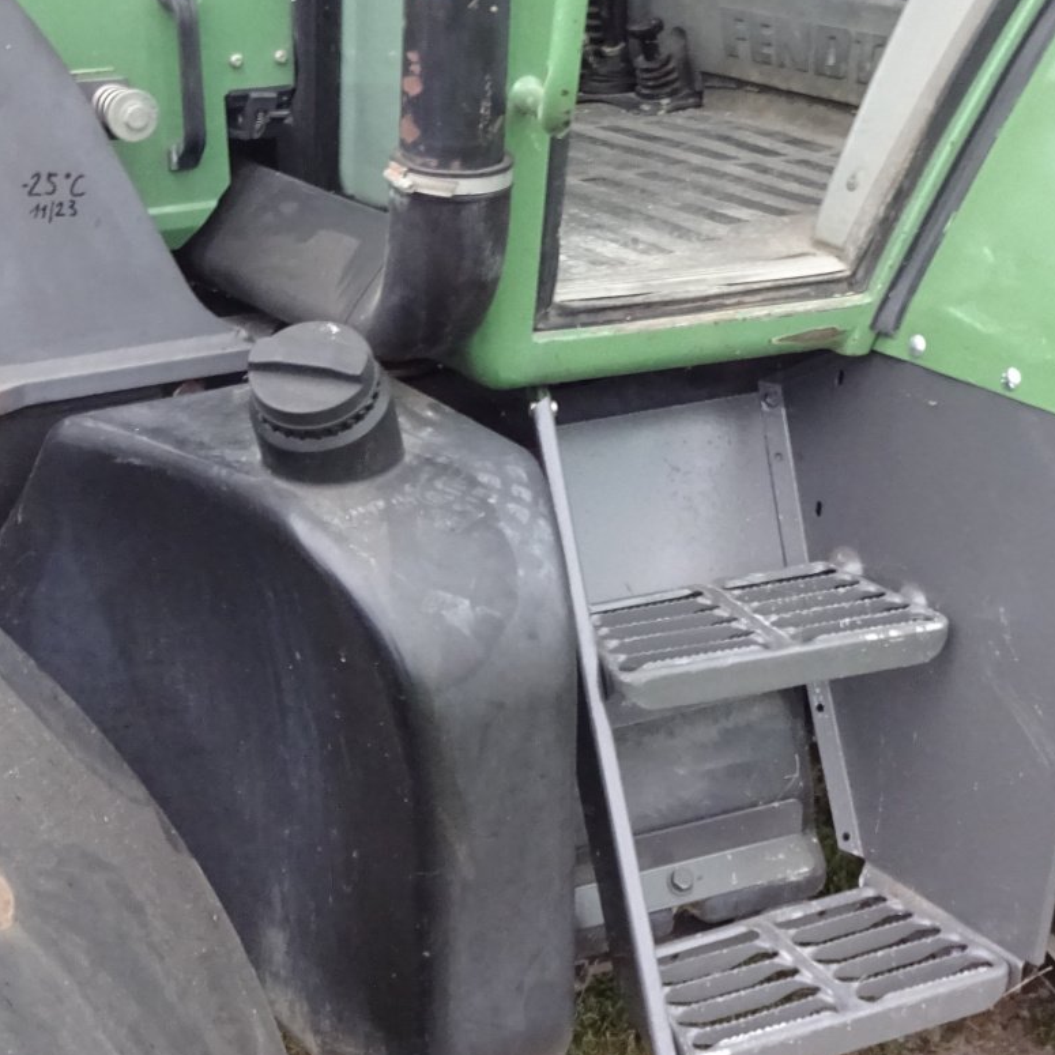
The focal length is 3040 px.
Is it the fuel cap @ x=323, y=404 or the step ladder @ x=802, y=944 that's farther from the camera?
The step ladder lies farther out.
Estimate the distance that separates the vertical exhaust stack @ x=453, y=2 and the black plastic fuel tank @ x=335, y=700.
roughly 61.6 centimeters
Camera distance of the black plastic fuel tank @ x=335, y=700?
About 265.2 centimeters.
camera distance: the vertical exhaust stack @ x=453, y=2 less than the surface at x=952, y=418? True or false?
true
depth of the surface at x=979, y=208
The depth is 300.4 centimeters.
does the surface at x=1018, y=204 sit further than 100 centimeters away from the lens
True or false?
true
